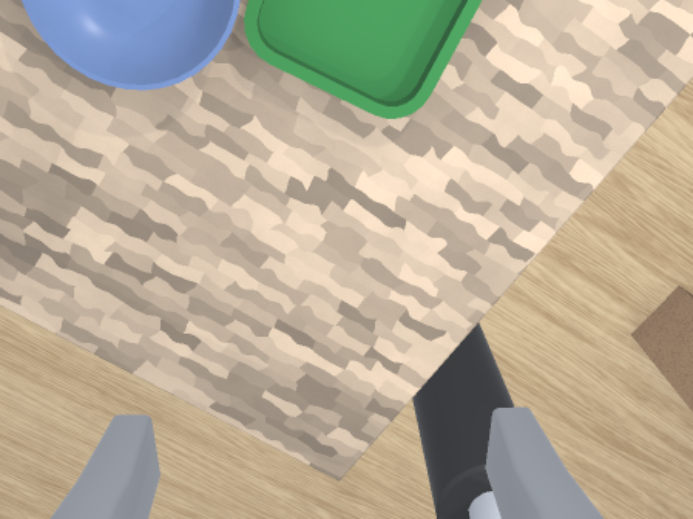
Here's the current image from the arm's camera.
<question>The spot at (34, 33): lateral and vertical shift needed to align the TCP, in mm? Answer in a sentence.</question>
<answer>Correction is 165 mm to the left and 27 mm up.</answer>
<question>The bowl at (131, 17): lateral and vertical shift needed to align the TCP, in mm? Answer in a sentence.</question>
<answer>Correction is 106 mm to the left and 37 mm up.</answer>
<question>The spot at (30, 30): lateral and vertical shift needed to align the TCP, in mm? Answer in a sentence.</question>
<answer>Correction is 168 mm to the left and 29 mm up.</answer>
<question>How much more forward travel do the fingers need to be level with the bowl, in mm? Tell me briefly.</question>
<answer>Looks like 306 mm.</answer>
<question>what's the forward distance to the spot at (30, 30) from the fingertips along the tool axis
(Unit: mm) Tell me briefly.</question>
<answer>Roughly 311 mm ahead of the tips.</answer>
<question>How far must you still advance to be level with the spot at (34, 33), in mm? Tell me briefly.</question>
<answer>310 mm from the fingertips.</answer>
